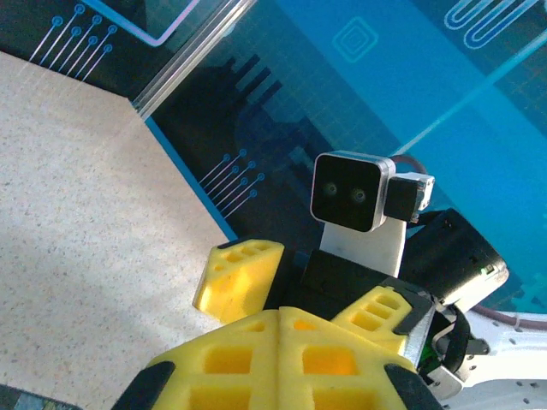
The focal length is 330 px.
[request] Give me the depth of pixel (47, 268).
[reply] 35 cm.
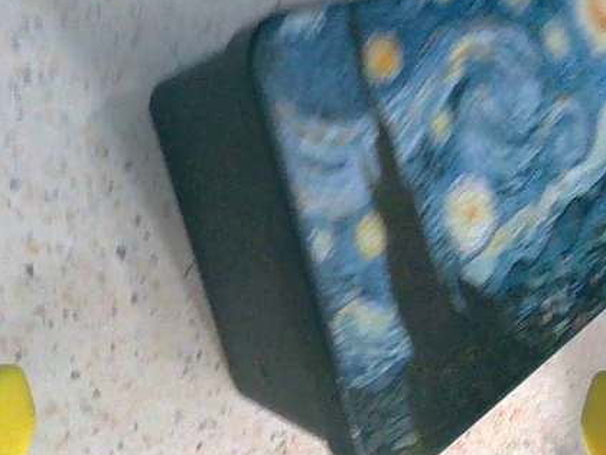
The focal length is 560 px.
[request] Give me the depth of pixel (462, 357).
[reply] 17 cm.
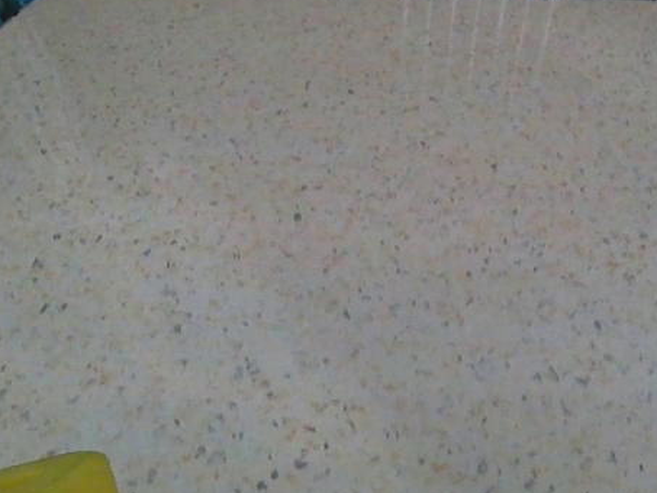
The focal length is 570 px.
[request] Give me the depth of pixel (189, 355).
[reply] 20 cm.
